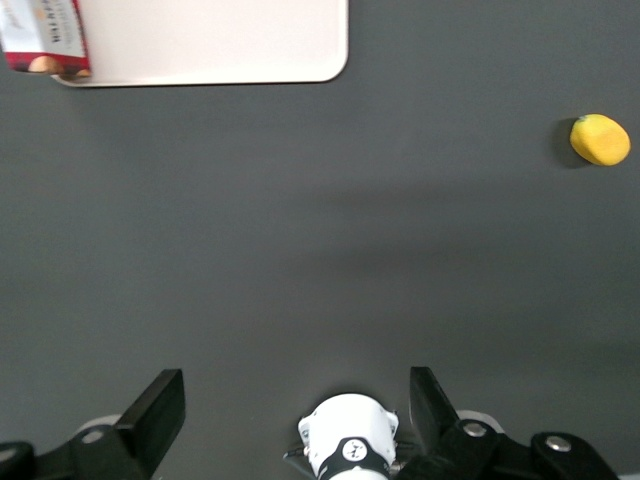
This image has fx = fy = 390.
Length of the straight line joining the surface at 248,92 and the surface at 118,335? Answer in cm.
45.9
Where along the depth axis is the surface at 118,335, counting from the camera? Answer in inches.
25.9
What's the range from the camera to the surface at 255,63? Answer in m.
0.497
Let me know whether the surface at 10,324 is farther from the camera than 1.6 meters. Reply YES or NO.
NO
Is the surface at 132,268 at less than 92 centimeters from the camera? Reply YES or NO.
YES
